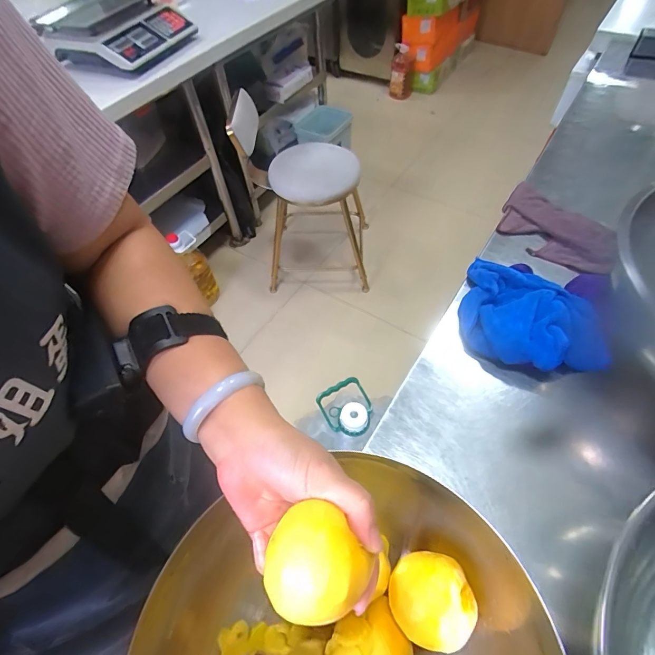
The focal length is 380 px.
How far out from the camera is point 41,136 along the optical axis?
0.213 m

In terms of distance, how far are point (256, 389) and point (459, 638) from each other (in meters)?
0.236

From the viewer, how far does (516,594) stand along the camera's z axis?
27.3cm

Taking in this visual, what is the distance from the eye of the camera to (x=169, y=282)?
296mm

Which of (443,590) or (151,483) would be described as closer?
(443,590)

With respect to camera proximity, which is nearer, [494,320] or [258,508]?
[258,508]

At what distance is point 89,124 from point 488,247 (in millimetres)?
581

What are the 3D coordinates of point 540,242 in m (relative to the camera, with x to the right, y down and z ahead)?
(0.354, -0.141, 0.628)

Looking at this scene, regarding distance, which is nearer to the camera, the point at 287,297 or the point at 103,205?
the point at 103,205

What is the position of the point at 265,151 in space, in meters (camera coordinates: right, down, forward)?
(-0.350, -0.984, 2.118)

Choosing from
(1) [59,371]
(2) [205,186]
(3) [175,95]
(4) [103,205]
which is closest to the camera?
(1) [59,371]

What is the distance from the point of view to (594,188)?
2.237ft

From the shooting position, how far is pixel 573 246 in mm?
599

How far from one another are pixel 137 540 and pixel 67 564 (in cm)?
5.6

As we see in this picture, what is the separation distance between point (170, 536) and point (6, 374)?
28.5 cm

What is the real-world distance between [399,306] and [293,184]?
66.1 cm

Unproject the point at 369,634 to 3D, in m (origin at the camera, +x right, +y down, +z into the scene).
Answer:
(0.034, 0.242, 0.299)

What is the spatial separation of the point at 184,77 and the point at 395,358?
1324mm

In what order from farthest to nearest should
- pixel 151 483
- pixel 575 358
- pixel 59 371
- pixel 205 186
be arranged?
pixel 205 186
pixel 575 358
pixel 151 483
pixel 59 371

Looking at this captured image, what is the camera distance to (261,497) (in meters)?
0.252

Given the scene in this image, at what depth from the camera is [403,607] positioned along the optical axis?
0.957 ft

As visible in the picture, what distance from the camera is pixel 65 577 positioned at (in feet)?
1.053

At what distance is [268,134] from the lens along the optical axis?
2.051 m
